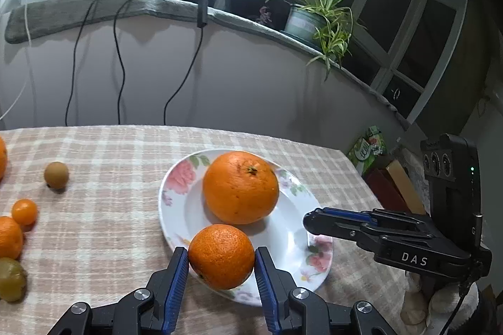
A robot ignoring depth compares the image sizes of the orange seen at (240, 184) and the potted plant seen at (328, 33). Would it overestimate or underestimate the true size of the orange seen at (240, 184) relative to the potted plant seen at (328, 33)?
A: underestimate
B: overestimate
B

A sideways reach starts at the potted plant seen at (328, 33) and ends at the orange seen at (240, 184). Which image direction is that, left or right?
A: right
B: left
B

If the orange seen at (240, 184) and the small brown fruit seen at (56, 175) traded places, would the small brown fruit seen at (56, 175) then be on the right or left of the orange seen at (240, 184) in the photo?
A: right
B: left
A

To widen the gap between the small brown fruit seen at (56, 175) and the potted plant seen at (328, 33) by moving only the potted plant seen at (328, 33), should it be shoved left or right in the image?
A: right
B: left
A

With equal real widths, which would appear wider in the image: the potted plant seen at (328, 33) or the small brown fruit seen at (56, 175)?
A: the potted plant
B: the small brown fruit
B

